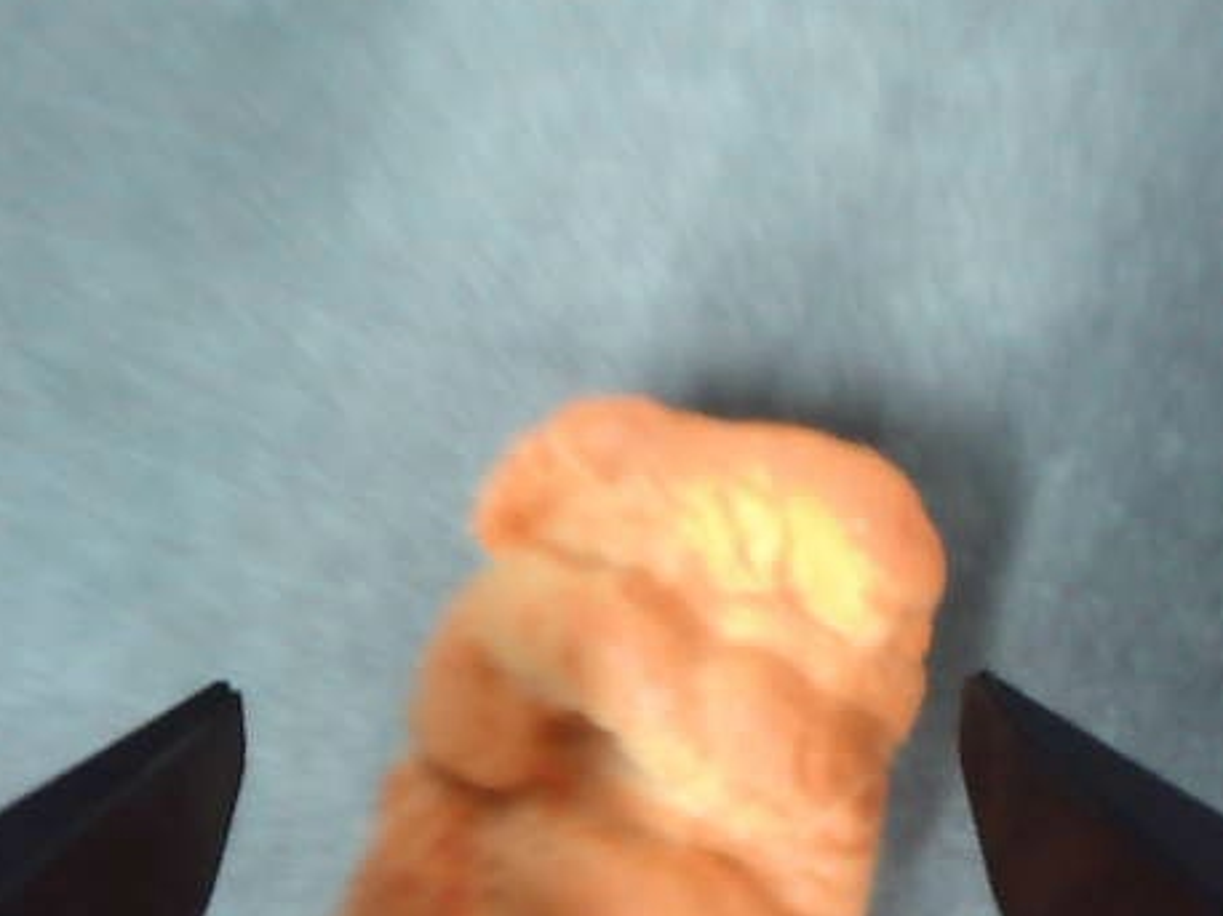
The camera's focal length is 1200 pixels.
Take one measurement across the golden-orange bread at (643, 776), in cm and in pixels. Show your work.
Real span ≈ 5.4 cm
Opposite edges: (411, 708), (877, 846)
Span in the image = √((877 - 411)² + (846 - 708)²) = 486 px
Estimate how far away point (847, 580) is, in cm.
12.9
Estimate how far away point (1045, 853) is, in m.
0.10
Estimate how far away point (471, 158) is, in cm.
18.9
